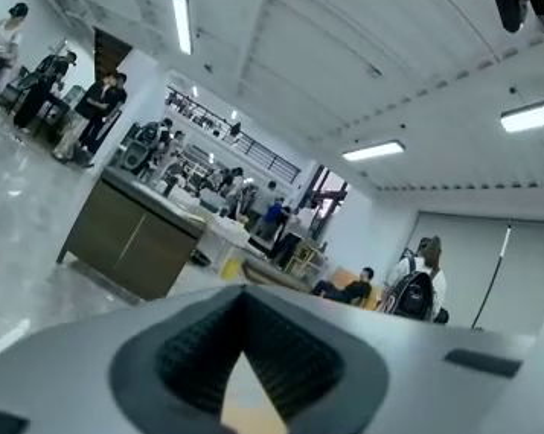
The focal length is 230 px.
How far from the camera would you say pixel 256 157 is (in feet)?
12.80

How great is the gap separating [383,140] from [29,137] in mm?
4774

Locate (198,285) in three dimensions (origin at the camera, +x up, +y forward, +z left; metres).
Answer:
(-0.688, 2.190, 0.696)

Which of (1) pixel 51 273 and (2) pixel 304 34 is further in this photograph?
(2) pixel 304 34

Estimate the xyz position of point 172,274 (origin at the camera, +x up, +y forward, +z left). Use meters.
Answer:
(-0.353, 1.274, 0.564)

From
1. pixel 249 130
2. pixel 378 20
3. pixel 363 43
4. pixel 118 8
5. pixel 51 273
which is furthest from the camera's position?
pixel 249 130

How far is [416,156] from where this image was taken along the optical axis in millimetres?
2655

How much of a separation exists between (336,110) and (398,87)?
92.2cm

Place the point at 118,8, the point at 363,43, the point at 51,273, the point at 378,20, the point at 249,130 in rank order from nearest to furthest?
the point at 51,273, the point at 378,20, the point at 363,43, the point at 118,8, the point at 249,130

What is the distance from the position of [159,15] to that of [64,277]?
126.95 inches

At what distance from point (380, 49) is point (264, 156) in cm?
264.7

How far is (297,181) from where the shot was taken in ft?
13.49

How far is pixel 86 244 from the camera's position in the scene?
108.5 centimetres

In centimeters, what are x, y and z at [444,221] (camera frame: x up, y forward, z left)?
(-14.7, 314.5, -254.7)

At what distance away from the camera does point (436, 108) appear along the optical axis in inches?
70.22

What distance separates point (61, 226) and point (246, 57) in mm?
2550

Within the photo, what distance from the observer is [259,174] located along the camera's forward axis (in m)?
3.95

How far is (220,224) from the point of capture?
256.7 cm

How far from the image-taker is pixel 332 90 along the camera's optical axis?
2.31 metres

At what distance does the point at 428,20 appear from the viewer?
3.537 ft

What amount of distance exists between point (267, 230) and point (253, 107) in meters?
2.14

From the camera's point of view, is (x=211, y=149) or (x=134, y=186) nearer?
(x=134, y=186)
